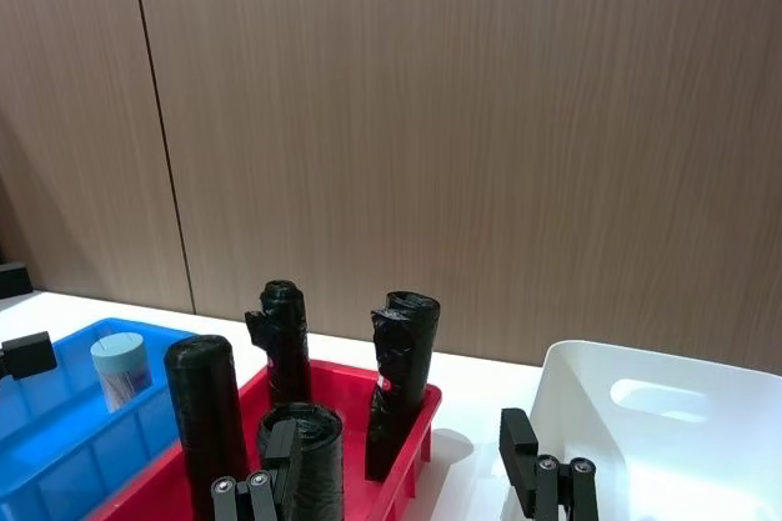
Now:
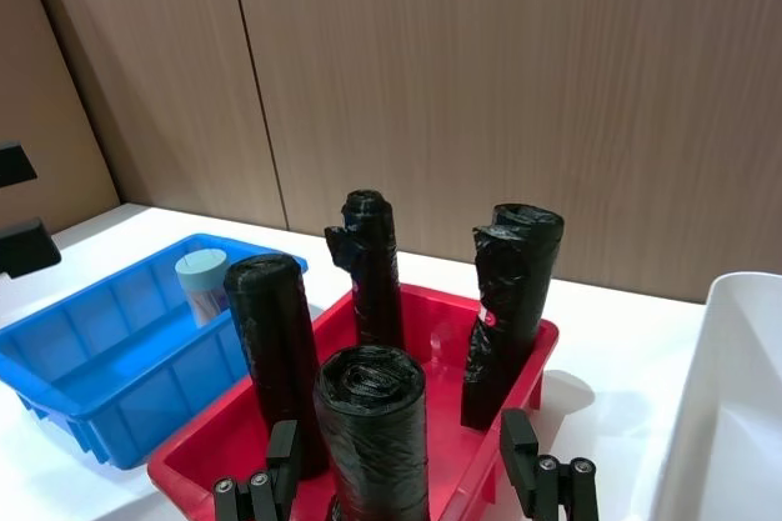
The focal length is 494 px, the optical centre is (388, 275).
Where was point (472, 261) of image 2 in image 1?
[370, 339]
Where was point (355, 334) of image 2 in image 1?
[268, 405]
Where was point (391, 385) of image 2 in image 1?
[316, 430]
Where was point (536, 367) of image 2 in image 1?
[424, 424]
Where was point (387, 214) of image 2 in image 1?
[299, 300]
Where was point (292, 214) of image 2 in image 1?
[200, 299]
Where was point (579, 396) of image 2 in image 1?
[460, 448]
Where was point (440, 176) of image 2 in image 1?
[340, 266]
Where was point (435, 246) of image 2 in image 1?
[336, 327]
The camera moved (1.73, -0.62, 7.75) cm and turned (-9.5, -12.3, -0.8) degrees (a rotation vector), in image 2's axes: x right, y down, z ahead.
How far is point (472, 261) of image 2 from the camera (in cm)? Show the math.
Same point in image 1: (370, 339)
Lens distortion: small
Without the rotation = (370, 339) rotated by (9.5, 12.3, 0.8) degrees = (477, 257)
Disparity in x = 477 - 472 = 5 px, too small to triangulate
Estimated depth: about 60.2 cm
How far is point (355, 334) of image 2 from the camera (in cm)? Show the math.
Same point in image 1: (268, 405)
Lens distortion: small
Without the rotation = (268, 405) rotated by (9.5, 12.3, 0.8) degrees = (377, 317)
Disparity in x = 377 - 355 = 22 px
Pixels from centre = 377 - 388 = -11 px
Depth = (focal length * move right - pixels from centre * move ahead) / disparity = (494 * 1.73 - (-11) * 7.75) / 22 = (854.62 - (-85.25)) / 22 = 939.87 / 22 = 42.7 cm
